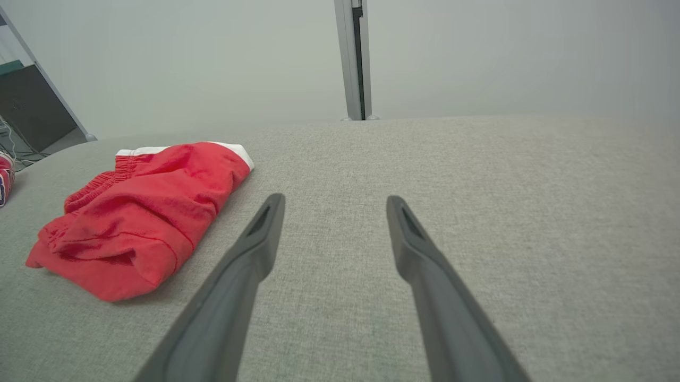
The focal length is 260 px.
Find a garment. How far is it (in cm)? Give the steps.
Position in the image: (143, 211)
Endpoints: (79, 286), (199, 142)
Apparent size = sqrt((199 - 79)^2 + (286 - 142)^2) = 187 px
Physical size ≈ 14.8 cm
Depth = focal length * physical size / apparent size = 260 * 14.8 / 187 = 20.6 cm
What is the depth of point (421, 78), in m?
0.598
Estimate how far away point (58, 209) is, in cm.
29.3
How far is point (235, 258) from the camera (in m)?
0.077
